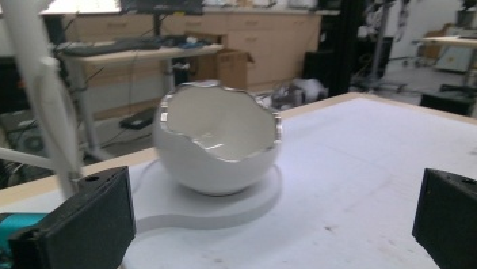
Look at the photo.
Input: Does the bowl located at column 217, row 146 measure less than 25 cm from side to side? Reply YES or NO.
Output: YES
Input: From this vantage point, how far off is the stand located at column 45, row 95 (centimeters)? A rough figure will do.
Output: 20 cm
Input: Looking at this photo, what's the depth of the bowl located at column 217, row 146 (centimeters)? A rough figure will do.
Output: 36 cm
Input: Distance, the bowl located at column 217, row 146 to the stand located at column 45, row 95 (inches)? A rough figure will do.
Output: 8 in
